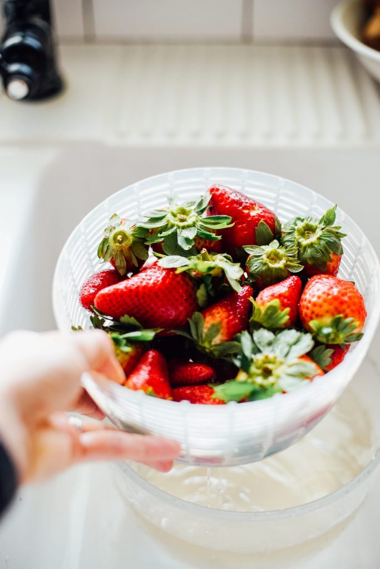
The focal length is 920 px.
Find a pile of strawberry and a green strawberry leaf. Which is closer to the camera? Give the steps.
Pile of strawberry: pixel (223, 299), depth ≈ 60.7 cm
Green strawberry leaf: pixel (233, 391), depth ≈ 54.9 cm
Comparison: 54.9 < 60.7
Answer: green strawberry leaf
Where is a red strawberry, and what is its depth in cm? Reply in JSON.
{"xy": [151, 299], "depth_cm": 59.9}
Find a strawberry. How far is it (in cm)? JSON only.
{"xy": [270, 365], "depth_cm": 55.9}
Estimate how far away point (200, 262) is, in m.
0.597
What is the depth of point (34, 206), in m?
0.815
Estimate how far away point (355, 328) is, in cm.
57.5
